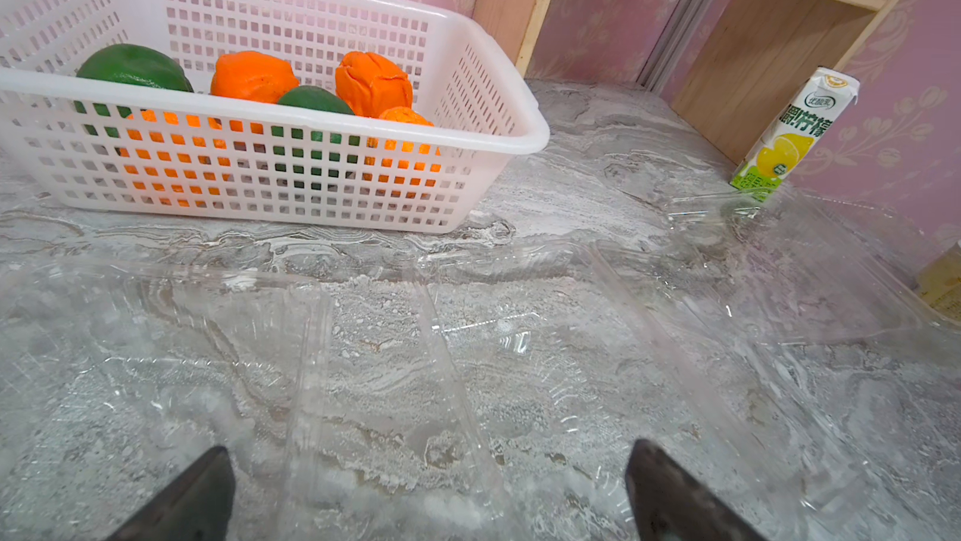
- displacement to the white basket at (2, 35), fingertip origin, gripper axes
- left by 25.3 centimeters / up by 7.9 centimeters / forward by 19.8 centimeters
- What is the two-direction offset between the gripper axis and the bright orange at (374, 87)?
- left by 5.2 centimeters / up by 3.4 centimeters
- Would the hand remain short of the bright orange at (374, 87) following a 19 centimeters forward move along its axis?
- yes
- Give me the depth of the green fruit at (136, 65).
- 27.0 centimeters
- gripper cam: up or down to line up with the green fruit at (136, 65)?
- up
